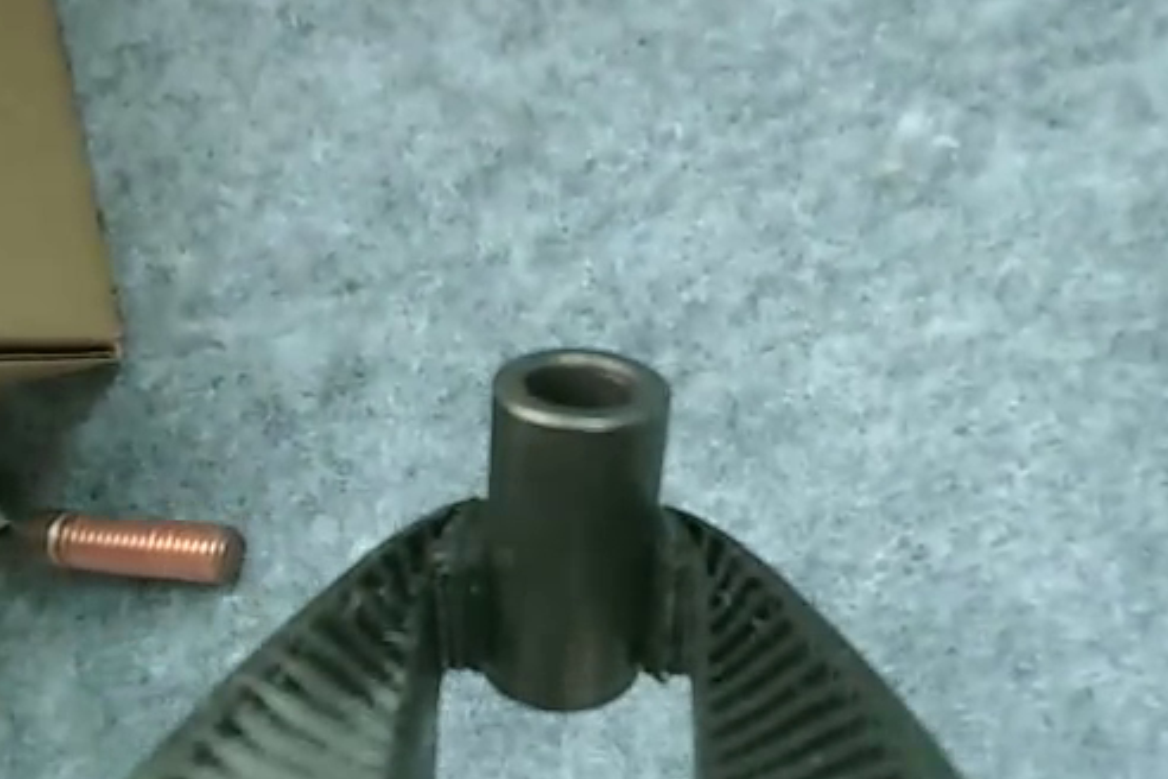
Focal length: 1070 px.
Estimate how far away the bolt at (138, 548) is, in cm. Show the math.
Real span: about 3.5 cm
Edges: (42, 540), (243, 557)
Span in the image = sqrt((243 - 42)^2 + (557 - 540)^2) = 202 px
Distance = focal length * real span / span in the image = 1070 * 3.5 / 202 = 18.5 cm
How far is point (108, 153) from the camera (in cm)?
18.5
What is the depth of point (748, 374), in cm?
16.1
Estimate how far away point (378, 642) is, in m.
0.099
